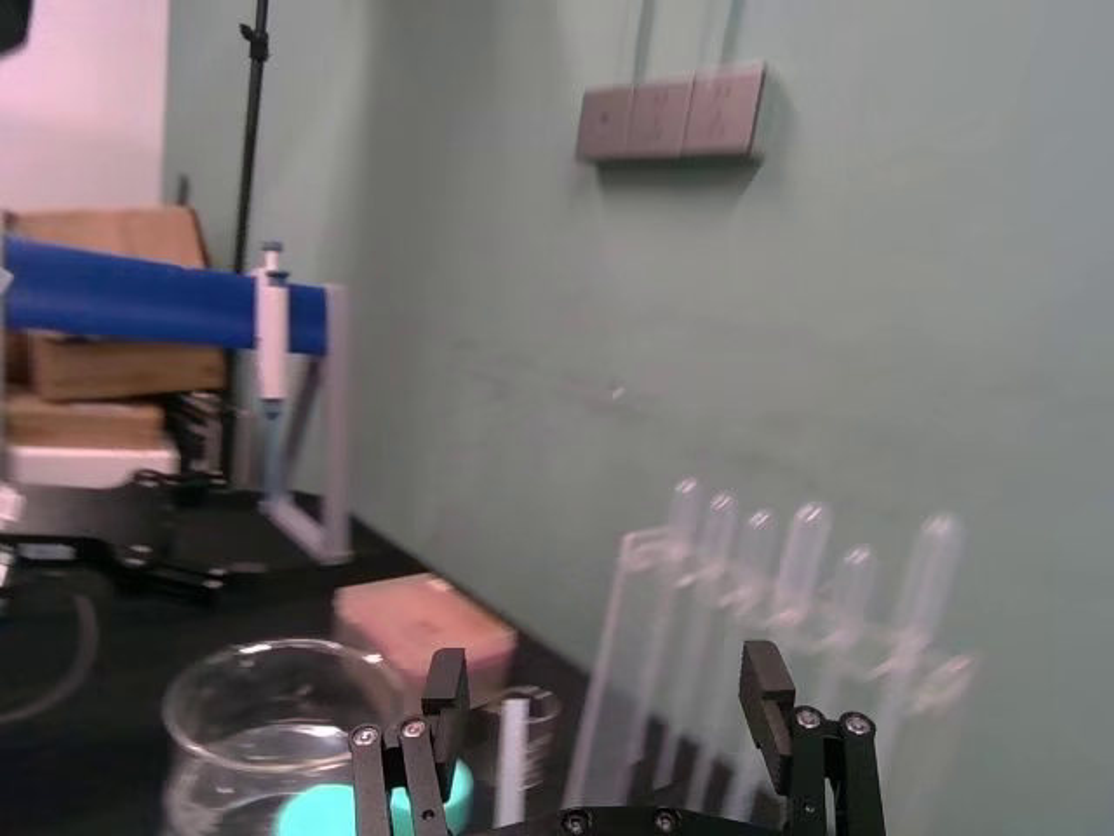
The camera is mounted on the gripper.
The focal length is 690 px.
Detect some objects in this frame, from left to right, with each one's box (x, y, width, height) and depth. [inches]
1. cardboard box: [3, 388, 161, 61]; 58.5 in
2. cardboard box: [12, 207, 214, 194]; 61.2 in
3. glass beaker: [162, 639, 240, 197]; 12.0 in
4. black tripod stand: [221, 0, 49, 475]; 39.9 in
5. pink box: [334, 573, 183, 139]; 19.4 in
6. small glass beaker: [468, 684, 92, 105]; 16.9 in
7. wall switch box: [576, 87, 58, 75]; 33.9 in
8. wall switch box: [623, 80, 70, 78]; 31.5 in
9. wall switch box: [682, 63, 84, 94]; 29.2 in
10. white pipette: [813, 545, 64, 171]; 10.6 in
11. white pipette: [872, 514, 91, 268]; 10.1 in

